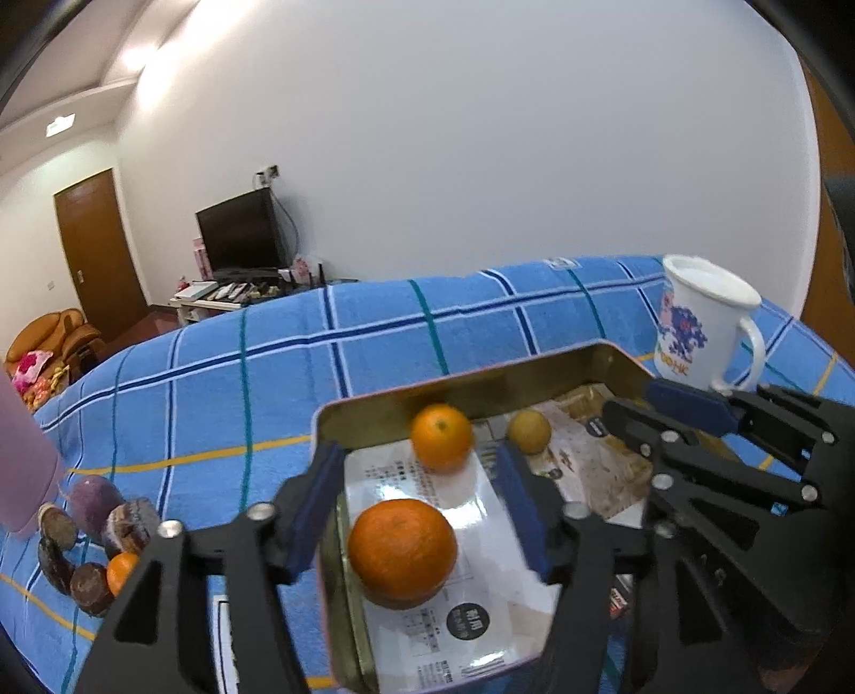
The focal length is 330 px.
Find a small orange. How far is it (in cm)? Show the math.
Position in the image: (441, 432)
Edge pixels: (441, 403), (441, 471)
Span in pixels = 471 - 403 = 68 px
Actual span ≈ 3.8 cm
Distance from the camera = focal length × actual span / span in pixels = 330 × 3.8 / 68 = 18.4 cm
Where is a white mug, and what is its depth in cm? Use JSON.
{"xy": [690, 297], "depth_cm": 17.8}
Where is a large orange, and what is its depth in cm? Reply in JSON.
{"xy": [402, 545], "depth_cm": 11.5}
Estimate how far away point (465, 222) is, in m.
1.151
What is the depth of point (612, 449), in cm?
17.9
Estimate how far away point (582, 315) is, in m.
0.268
